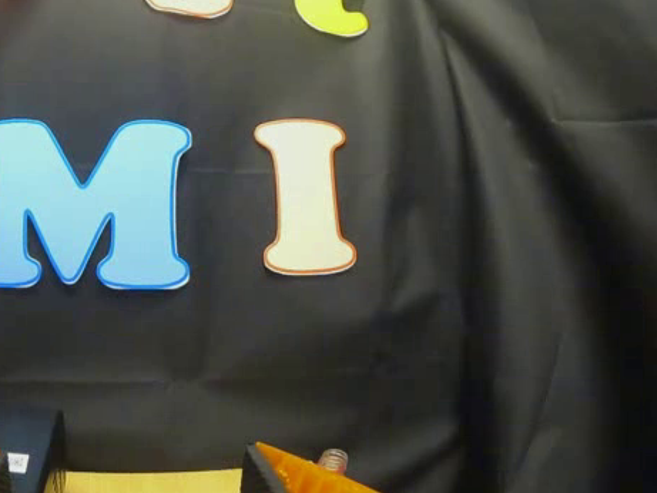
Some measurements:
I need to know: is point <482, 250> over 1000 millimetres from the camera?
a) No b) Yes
a
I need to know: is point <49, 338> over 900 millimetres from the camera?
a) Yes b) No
b
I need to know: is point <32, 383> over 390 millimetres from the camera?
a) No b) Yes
b
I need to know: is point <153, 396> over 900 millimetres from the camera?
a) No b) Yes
a
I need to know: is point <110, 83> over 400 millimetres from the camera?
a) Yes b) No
a
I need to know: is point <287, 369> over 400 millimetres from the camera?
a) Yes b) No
a
